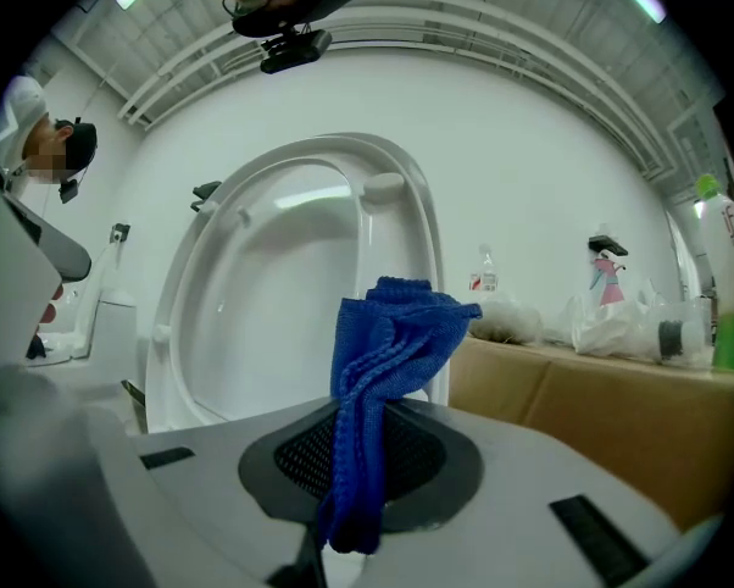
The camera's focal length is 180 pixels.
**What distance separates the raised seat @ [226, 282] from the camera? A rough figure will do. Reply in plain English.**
It's about 10 inches away.

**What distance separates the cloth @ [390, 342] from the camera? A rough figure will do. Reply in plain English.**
It's about 4 inches away.

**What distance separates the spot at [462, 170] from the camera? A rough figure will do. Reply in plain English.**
It's about 23 inches away.

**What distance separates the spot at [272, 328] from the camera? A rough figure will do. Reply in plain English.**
It's about 9 inches away.

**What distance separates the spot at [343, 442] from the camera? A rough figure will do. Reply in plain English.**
It's about 3 inches away.

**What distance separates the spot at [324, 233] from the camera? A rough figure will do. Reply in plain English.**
It's about 10 inches away.

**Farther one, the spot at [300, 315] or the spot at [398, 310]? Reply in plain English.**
The spot at [300, 315], it's more distant.

